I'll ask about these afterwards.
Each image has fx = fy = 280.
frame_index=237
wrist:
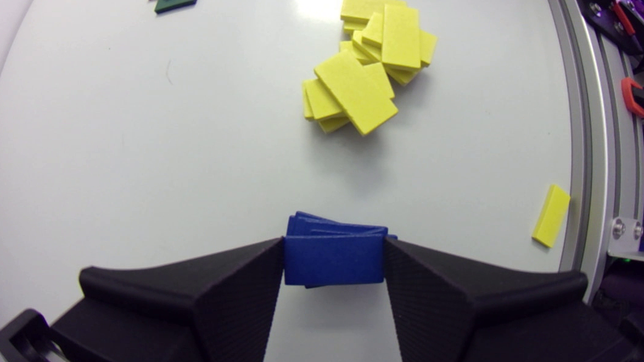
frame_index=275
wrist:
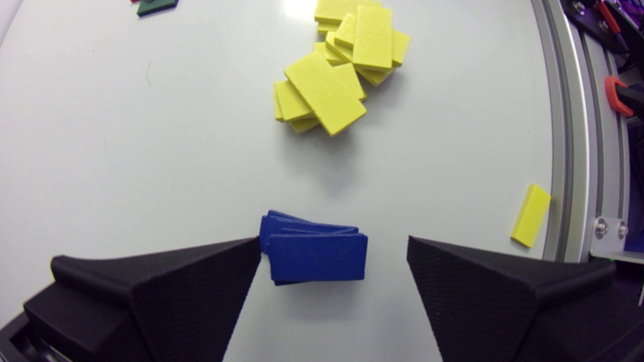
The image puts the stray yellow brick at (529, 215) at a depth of 15.1 cm.
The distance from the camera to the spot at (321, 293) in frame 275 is 15.5 cm.
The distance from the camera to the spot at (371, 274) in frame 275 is 15.5 cm.
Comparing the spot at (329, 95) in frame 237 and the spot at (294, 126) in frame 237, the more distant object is the spot at (294, 126) in frame 237.
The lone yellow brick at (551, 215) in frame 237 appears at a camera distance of 14.3 cm.
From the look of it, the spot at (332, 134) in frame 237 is 16.0 cm from the camera.
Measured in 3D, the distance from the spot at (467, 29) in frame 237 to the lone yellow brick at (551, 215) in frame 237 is 14.7 cm.
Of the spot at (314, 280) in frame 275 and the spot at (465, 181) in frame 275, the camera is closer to the spot at (314, 280) in frame 275.
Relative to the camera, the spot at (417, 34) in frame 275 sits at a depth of 16.4 cm.
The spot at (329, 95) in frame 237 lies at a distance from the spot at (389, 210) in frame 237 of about 7.3 cm.
